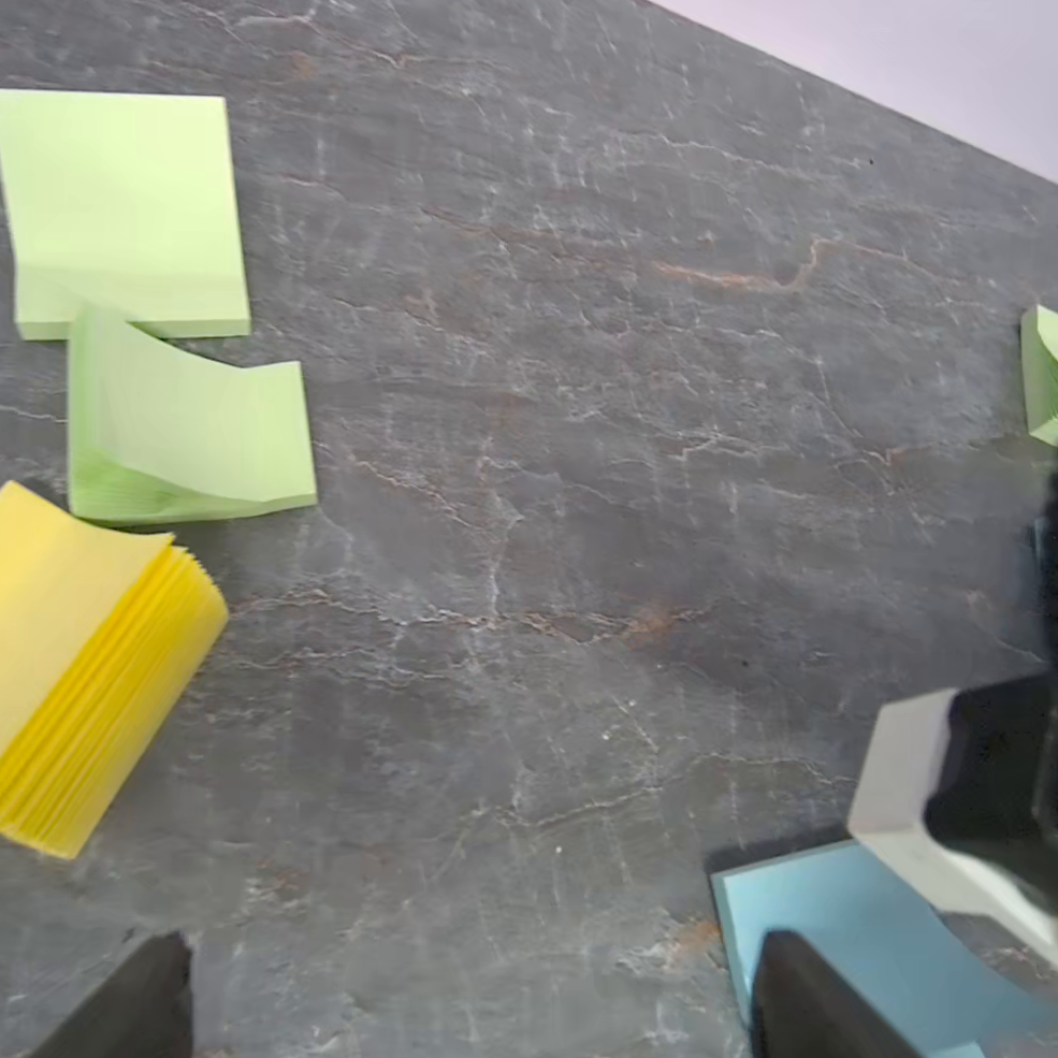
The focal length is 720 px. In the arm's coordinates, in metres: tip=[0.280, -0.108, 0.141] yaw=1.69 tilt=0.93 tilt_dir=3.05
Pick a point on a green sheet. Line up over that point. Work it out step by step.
Green sheet: pixel (120, 205)
Where the gripper would land: (335, 945)
Gap right in the picture ≈ -0.095 m
Gap up in the picture ≈ 0.226 m
Picture right, in the arm's axes = (cos(yaw), sin(yaw)) = (cos(1.69), sin(1.69)) = (-0.119, 0.993)
Picture up, in the arm's axes = (-sin(yaw), cos(yaw)) = (-0.993, -0.119)
Move = gap right × picture right + gap up × picture up = -0.095 × (-0.119, 0.993) + 0.226 × (-0.993, -0.119) = (-0.213, -0.121) m
New position = tip + move = (0.280, -0.108) + (-0.213, -0.121) = (0.067, -0.229) m
Distance to move = √((-0.213)² + (-0.121)²) = 0.245 m
Lined up already (within 0.02 m)? 0.245 ≥ 0.02, so no
